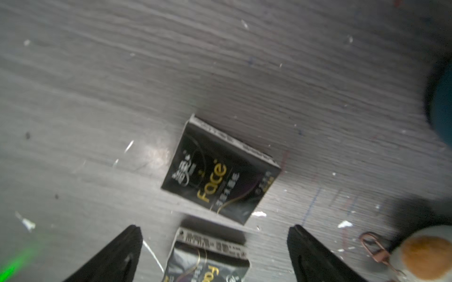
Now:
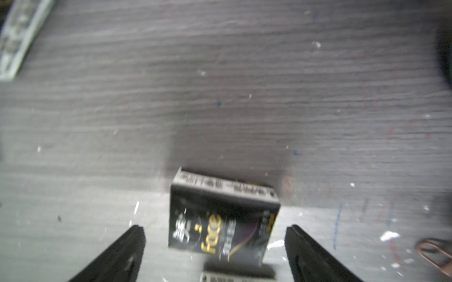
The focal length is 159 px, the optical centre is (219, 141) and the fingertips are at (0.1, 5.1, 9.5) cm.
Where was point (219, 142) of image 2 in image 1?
[238, 101]
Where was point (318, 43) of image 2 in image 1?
[351, 38]
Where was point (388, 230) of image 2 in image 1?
[346, 220]
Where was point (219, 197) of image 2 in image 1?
[230, 148]
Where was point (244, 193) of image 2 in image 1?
[252, 152]
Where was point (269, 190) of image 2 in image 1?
[271, 158]
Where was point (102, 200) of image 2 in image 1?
[91, 128]
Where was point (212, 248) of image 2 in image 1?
[207, 198]
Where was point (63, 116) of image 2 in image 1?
[73, 14]
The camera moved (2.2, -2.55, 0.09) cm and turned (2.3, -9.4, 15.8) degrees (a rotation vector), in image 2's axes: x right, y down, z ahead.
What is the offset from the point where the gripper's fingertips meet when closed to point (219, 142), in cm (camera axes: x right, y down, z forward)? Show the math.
Same point in image 1: (238, 101)
Lens distortion: small
Corrected for the turn = (238, 101) rotated by (-2.3, 9.4, -15.8) degrees = (253, 99)
Parallax in y = 99 - 142 = -43 px
Pixels from centre = 99 - 141 = -42 px
Depth = (focal length * move down - pixels from centre * move ahead) / parallax = (159 * (-2.55) - (-42) * 0.09) / (-43) = (-405.45 - (-3.78)) / (-43) = -401.67 / (-43) = 9.3 cm
Right of the camera = (x - centre x) * depth / focal length = (219 - 219) * 9.3 / 159 = 0.0 cm
Down from the camera = (y - centre y) * depth / focal length = (142 - 141) * 9.3 / 159 = 0.1 cm
From the fingertips = (right, down, depth) - fingertips = (0.0, 0.1, 9.3) - (0.1, 5.1, 9.5) = (-0.1, -5.0, -0.2) cm
Between the fingers? no
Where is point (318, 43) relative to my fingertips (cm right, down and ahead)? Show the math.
Same point in image 1: (351, 38)
Lens distortion: small
Corrected for the turn = (351, 38) rotated by (-2.3, 9.4, -15.8) degrees = (358, -7)
Parallax in y = -7 - 43 = -50 px
Pixels from centre = -7 - 141 = -148 px
Depth = (focal length * move down - pixels from centre * move ahead) / parallax = (159 * (-2.55) - (-148) * 0.09) / (-50) = (-405.45 - (-13.32)) / (-50) = -392.13 / (-50) = 7.8 cm
Right of the camera: about 4.9 cm
Down from the camera: about -4.6 cm
From the fingertips = (right, down, depth) - fingertips = (4.9, -4.6, 7.8) - (0.1, 5.1, 9.5) = (4.8, -9.7, -1.7) cm
Between the fingers? no
